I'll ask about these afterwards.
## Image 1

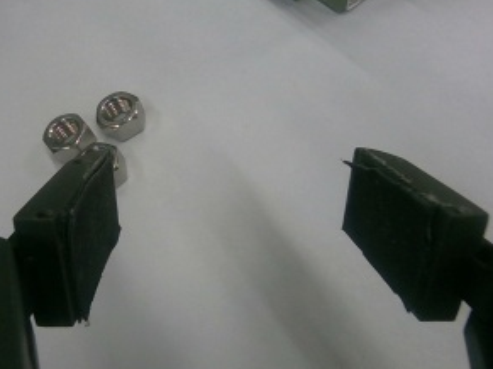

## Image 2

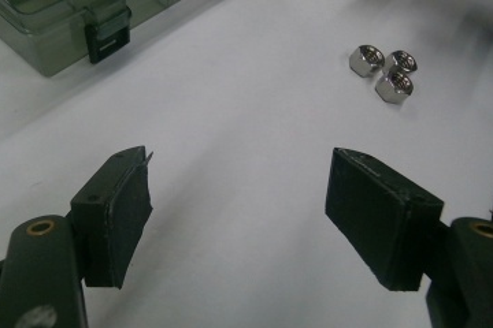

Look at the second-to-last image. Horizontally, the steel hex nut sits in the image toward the left.
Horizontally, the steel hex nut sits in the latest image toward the right.
